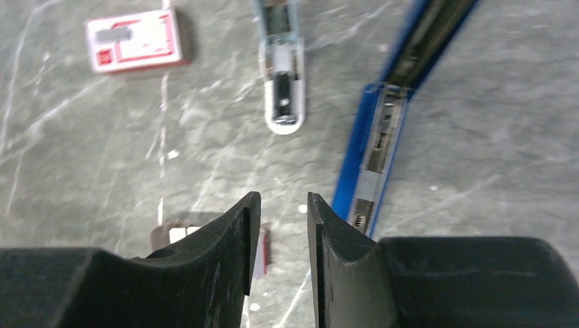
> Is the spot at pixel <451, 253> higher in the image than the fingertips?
no
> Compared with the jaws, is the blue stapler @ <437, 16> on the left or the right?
right
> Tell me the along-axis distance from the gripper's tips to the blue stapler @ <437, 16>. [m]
0.050
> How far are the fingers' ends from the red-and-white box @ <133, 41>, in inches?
6.5
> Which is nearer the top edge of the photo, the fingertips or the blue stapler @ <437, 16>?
the blue stapler @ <437, 16>
